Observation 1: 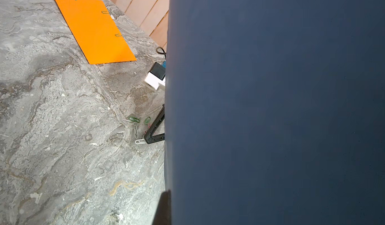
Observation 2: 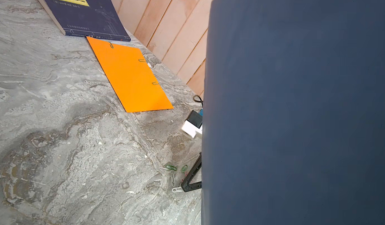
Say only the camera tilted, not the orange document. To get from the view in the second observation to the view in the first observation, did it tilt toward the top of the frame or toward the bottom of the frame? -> toward the bottom of the frame
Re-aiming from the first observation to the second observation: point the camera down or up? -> up
